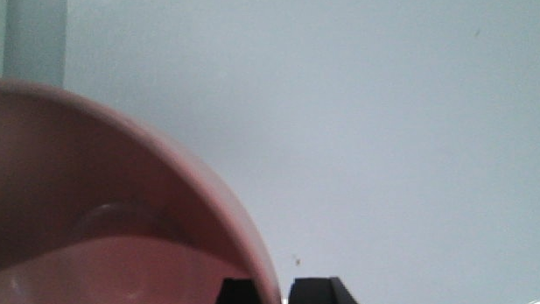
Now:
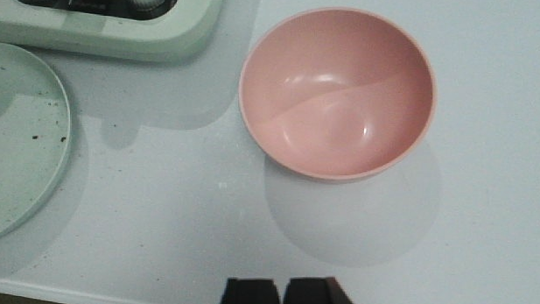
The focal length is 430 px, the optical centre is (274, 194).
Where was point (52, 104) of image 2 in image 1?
out of view
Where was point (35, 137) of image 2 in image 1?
out of view
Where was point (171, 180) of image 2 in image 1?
out of view
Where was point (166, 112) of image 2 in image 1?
out of view
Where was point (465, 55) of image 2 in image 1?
[326, 189]
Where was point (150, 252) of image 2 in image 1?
out of view
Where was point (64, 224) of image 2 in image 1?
out of view
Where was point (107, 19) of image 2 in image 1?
out of view
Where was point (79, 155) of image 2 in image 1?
out of view
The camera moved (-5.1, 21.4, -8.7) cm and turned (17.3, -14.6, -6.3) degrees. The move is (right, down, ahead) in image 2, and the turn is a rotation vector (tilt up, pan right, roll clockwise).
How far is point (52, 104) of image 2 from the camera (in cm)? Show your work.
Match in image 1: out of view, so can't triangulate
Estimated depth ≈ 36.9 cm
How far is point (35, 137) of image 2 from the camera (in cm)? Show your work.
Match in image 1: out of view, so can't triangulate
Estimated depth ≈ 36.1 cm
